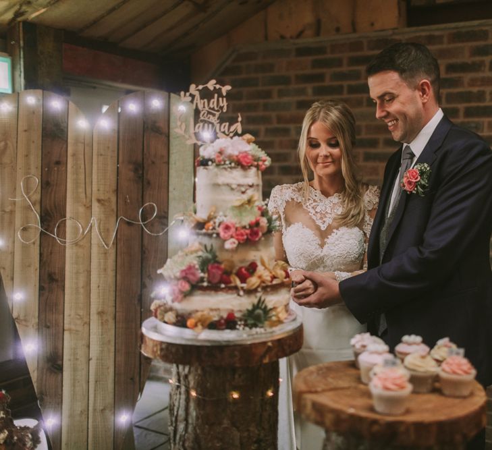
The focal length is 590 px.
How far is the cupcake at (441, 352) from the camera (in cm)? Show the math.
Edges: (433, 359), (451, 341)
Actual size ≈ 9.0 cm
Apparent size = √((451 − 433)² + (359 − 341)²) = 25 px
Distance from the camera = focal length × actual size / apparent size = 590 × 9.0 / 25 = 212.4 cm
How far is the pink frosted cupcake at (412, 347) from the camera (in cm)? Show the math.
Edges: (394, 353), (426, 344)
Actual size ≈ 11.8 cm
Apparent size = √((426 − 394)² + (353 − 344)²) = 33 px
Distance from the camera = focal length × actual size / apparent size = 590 × 11.8 / 33 = 211.0 cm
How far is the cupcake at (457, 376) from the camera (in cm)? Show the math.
Edges: (457, 348), (457, 397)
Actual size ≈ 15.7 cm
Apparent size = 397 − 348 = 49 px
Distance from the camera = focal length × actual size / apparent size = 590 × 15.7 / 49 = 189.0 cm
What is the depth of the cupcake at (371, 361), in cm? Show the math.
Edges: (387, 345), (361, 380)
Actual size ≈ 15.2 cm
Apparent size = √((387 − 361)² + (380 − 345)²) = 44 px
Distance from the camera = focal length × actual size / apparent size = 590 × 15.2 / 44 = 203.8 cm
